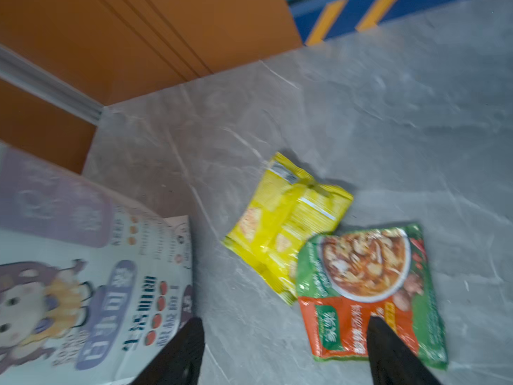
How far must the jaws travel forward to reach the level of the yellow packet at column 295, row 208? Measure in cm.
19.2

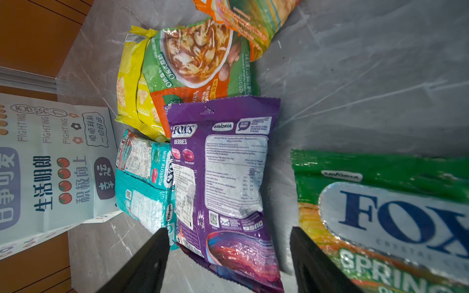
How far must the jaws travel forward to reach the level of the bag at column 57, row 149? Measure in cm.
15.7

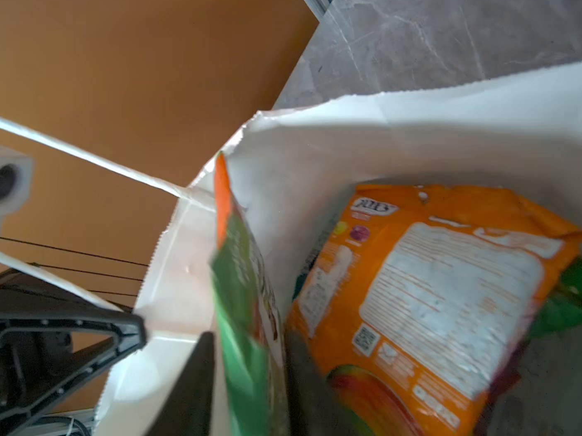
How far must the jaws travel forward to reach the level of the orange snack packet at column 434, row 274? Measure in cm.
4.5

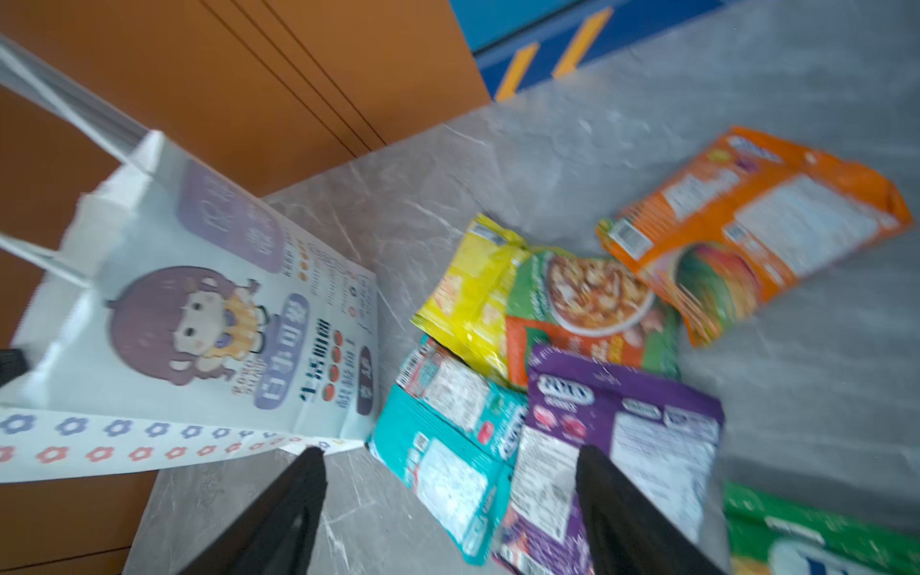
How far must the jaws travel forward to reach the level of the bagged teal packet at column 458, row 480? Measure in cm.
11.1

